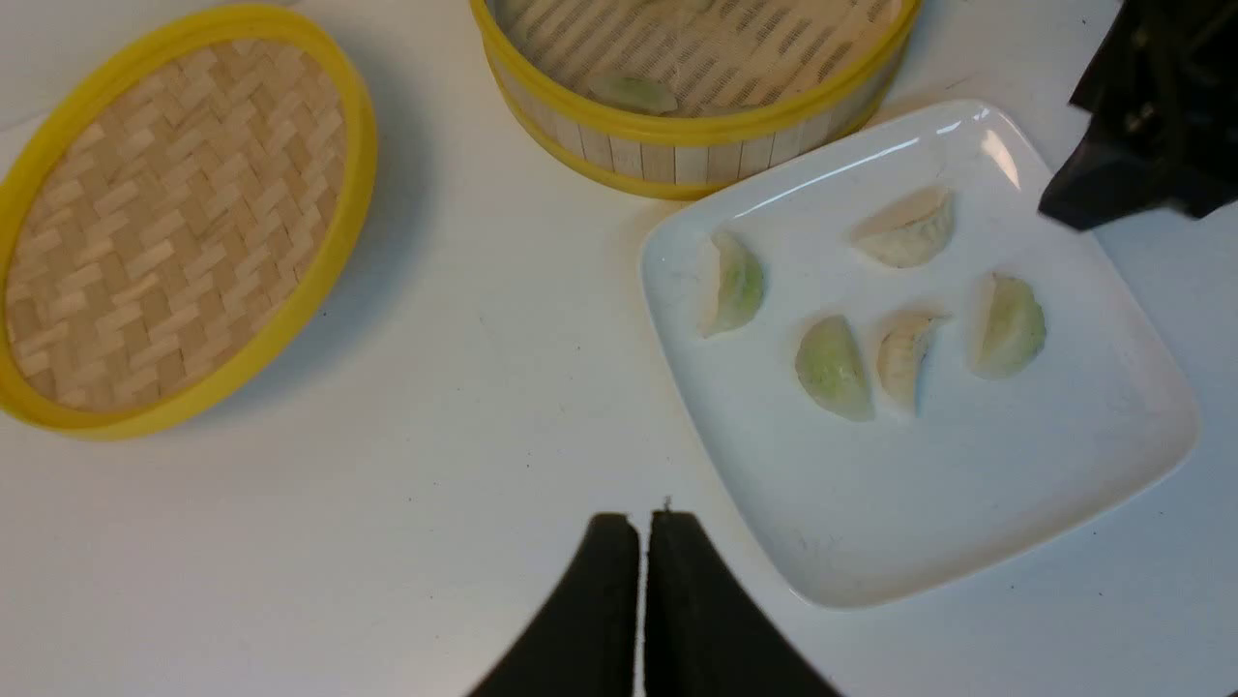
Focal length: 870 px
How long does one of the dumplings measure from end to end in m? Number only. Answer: 0.052
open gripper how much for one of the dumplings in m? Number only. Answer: 0.035
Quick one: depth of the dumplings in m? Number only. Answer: 0.453
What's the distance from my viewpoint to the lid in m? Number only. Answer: 0.505
